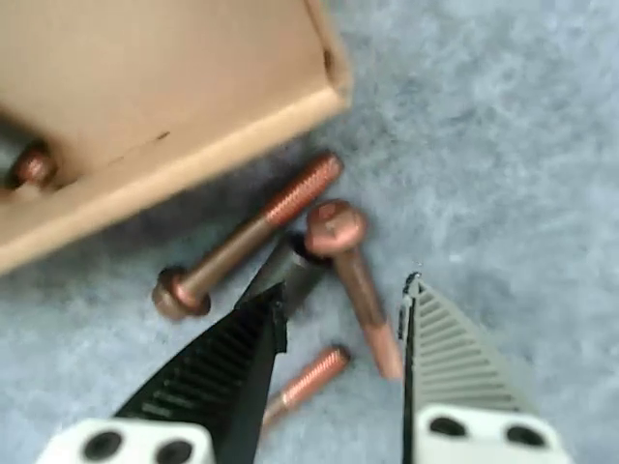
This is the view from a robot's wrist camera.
Report the depth value at the loose sleeve at (290, 274).
Options: 192 mm | 90 mm | 132 mm
132 mm
Tell me how far it is between the loose sleeve at (290, 274) and the long bolt at (251, 233). A rough figure will do.
17 mm
The spot at pixel (459, 114) to the spot at pixel (472, 175), how far? A rough figure will do.
19 mm
Looking at this photo, is the long bolt at (251, 233) farther from the camera than the spot at pixel (493, 323)?
Options: No | Yes
No
How much distance separates the camera from the spot at pixel (459, 114)?
Options: 65 mm | 447 mm | 123 mm | 235 mm
123 mm
What is the distance between the spot at pixel (282, 164) and the spot at pixel (358, 282), measured point to point?
Options: 29 mm | 44 mm
44 mm
